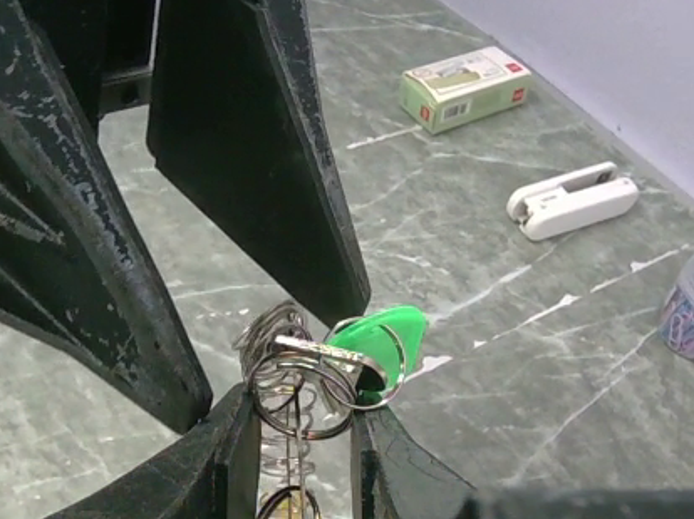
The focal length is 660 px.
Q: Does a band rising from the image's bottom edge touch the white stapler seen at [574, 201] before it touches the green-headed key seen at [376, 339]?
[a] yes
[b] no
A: [b]
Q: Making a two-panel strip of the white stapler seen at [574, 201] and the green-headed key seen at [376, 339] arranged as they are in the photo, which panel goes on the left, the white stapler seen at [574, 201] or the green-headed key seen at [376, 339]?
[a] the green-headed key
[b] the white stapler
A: [a]
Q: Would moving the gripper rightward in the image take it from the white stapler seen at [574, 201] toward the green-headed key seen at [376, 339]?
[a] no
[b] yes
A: [a]
